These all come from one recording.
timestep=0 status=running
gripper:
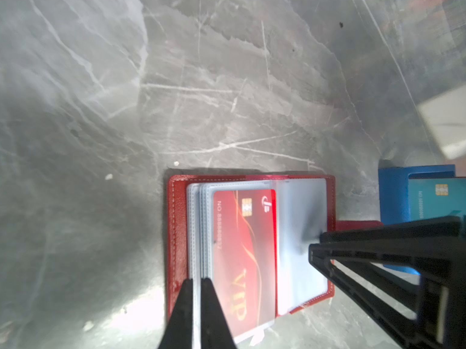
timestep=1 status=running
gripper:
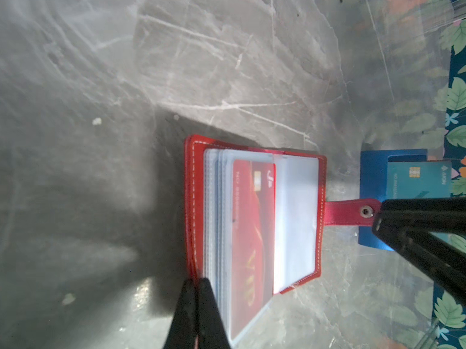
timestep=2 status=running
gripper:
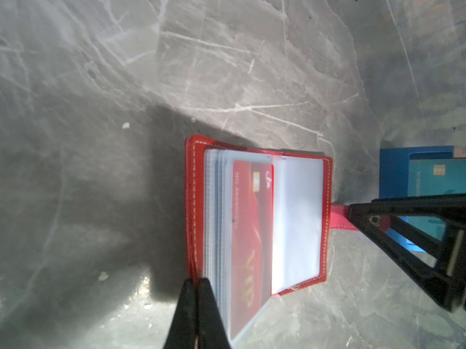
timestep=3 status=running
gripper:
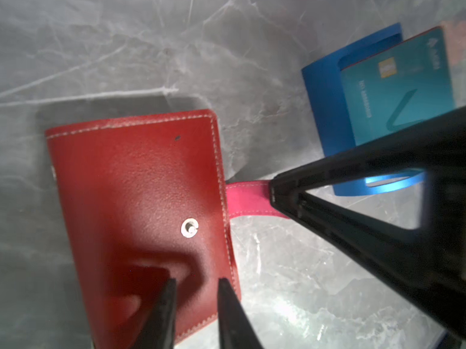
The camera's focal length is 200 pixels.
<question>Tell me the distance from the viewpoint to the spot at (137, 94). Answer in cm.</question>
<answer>10.0</answer>
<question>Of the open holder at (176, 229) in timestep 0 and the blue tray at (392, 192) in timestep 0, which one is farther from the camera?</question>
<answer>blue tray</answer>
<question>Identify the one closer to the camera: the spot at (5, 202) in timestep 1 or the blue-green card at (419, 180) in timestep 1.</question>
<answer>spot at (5, 202) in timestep 1</answer>
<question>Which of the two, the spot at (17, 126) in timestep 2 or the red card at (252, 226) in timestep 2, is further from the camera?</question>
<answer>red card at (252, 226) in timestep 2</answer>
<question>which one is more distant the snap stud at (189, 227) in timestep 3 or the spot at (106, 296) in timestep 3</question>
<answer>snap stud at (189, 227) in timestep 3</answer>
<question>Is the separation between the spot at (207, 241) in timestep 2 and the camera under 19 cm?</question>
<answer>Yes</answer>
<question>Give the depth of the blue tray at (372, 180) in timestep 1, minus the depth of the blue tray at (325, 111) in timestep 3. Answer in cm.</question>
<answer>8.8</answer>
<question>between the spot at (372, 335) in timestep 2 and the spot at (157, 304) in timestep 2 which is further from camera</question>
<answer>spot at (372, 335) in timestep 2</answer>
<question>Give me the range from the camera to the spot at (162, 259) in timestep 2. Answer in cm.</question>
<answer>11.0</answer>
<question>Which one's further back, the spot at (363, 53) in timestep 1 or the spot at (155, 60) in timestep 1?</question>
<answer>spot at (363, 53) in timestep 1</answer>
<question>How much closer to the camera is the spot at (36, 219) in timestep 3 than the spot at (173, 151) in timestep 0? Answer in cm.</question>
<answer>4.5</answer>
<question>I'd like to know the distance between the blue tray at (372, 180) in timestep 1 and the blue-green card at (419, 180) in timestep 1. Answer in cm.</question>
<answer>4.4</answer>
